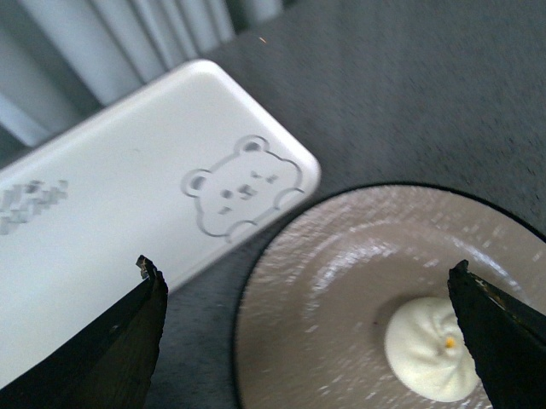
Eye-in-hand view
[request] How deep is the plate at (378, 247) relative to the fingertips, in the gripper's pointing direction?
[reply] Around 12.7 cm
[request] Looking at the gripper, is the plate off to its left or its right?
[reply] Right
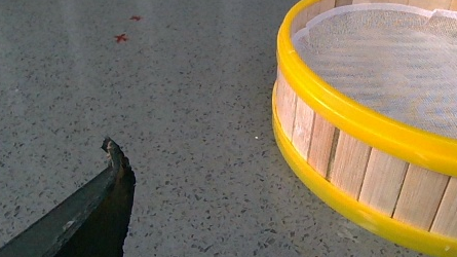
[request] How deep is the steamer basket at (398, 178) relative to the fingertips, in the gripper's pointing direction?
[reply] Around 6.5 cm
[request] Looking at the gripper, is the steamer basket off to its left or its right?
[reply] Right
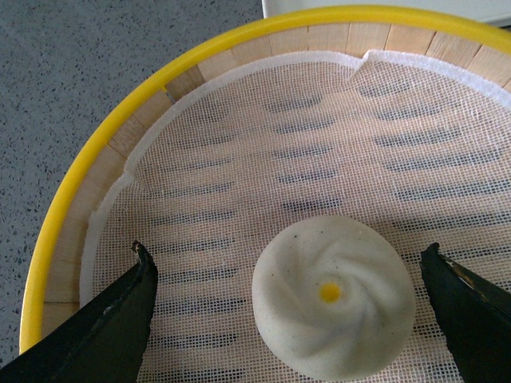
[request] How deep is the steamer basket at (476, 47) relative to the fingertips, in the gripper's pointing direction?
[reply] Around 6.2 cm
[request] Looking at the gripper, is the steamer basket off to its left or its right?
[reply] Right
